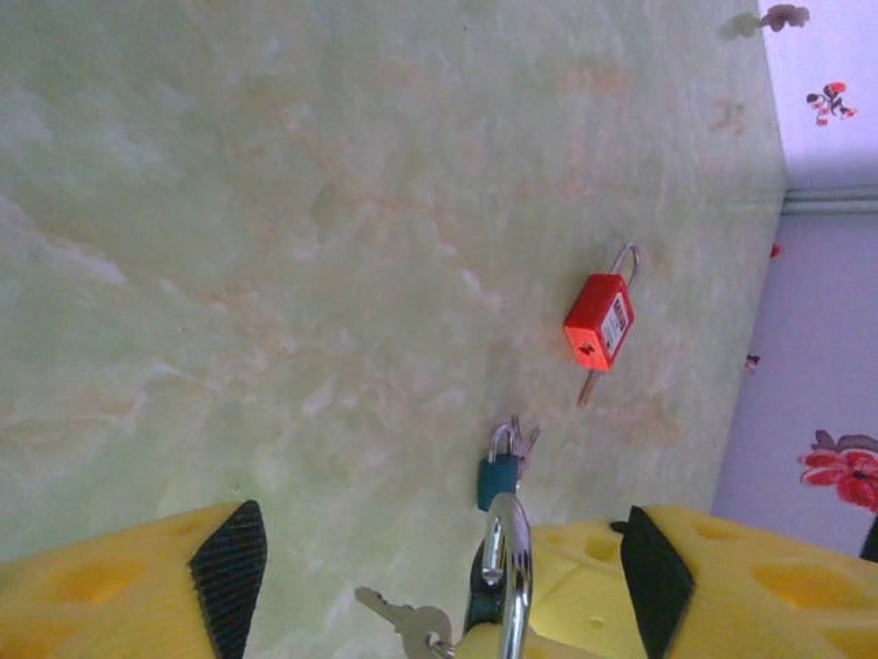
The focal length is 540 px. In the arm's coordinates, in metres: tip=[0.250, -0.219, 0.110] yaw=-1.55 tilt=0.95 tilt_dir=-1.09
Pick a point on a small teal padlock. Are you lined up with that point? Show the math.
Small teal padlock: at (501, 475)
Going straight down, the gripper lands at: (189, 401)
Offset right in the image ≈ 0.147 m
Offset up in the image ≈ -0.066 m
Image right, in the arm's axes = (cos(yaw), sin(yaw)) = (cos(-1.55), sin(-1.55)) = (0.021, -1.000)
Image up, in the arm's axes = (-sin(yaw), cos(yaw)) = (1.000, 0.021)
Move = offset right × image right + offset up × image up = 0.147 × (0.021, -1.000) + (-0.066) × (1.000, 0.021) = (-0.063, -0.148) m
New position = tip + move = (0.250, -0.219) + (-0.063, -0.148) = (0.187, -0.367) m
Distance to move = √((-0.063)² + (-0.148)²) = 0.161 m
Lined up (within 0.02 m)? 0.161 ≥ 0.02, so no
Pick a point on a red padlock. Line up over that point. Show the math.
Red padlock: at (601, 320)
Going straight down, the gripper lands at: (189, 401)
Offset right in the image ≈ 0.224 m
Offset up in the image ≈ 0.006 m
Image right, in the arm's axes = (cos(yaw), sin(yaw)) = (cos(-1.55), sin(-1.55)) = (0.021, -1.000)
Image up, in the arm's axes = (-sin(yaw), cos(yaw)) = (1.000, 0.021)
Move = offset right × image right + offset up × image up = 0.224 × (0.021, -1.000) + 0.006 × (1.000, 0.021) = (0.011, -0.224) m
New position = tip + move = (0.250, -0.219) + (0.011, -0.224) = (0.261, -0.443) m
Distance to move = √(0.011² + (-0.224)²) = 0.224 m
Lined up before the move (within 0.02 m)? 0.224 ≥ 0.02, so no
